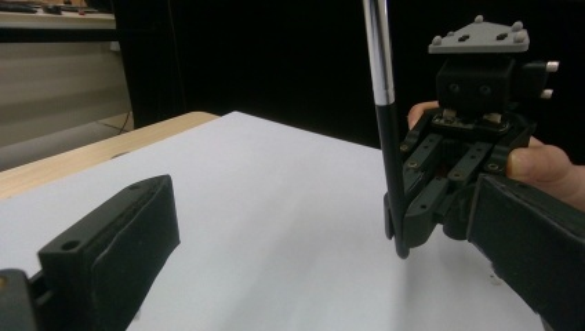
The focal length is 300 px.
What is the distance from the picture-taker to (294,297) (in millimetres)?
245

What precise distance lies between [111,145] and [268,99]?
0.925 m

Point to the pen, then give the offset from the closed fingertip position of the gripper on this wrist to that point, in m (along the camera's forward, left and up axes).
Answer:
(381,76), offset (-0.007, -0.022, 0.039)

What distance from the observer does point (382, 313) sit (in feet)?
0.791

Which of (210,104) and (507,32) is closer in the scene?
(507,32)

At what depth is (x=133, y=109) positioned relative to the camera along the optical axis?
53.03 inches

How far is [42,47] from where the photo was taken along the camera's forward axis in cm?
130.5

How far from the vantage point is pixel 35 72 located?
51.62 inches

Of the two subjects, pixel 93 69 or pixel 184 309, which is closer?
pixel 184 309

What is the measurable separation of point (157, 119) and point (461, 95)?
4.891 ft

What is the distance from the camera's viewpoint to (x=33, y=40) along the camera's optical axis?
3.002 ft

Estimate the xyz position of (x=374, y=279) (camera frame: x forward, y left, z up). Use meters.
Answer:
(0.273, -0.075, -0.104)

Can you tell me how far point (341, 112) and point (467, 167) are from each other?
1.053 meters

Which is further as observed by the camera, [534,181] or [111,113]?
[111,113]

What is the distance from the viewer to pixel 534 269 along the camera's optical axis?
0.213 ft

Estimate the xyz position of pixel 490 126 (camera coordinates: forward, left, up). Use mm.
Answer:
(194, -129, 26)

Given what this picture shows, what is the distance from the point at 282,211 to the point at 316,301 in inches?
4.82

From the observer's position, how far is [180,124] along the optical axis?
0.595 metres
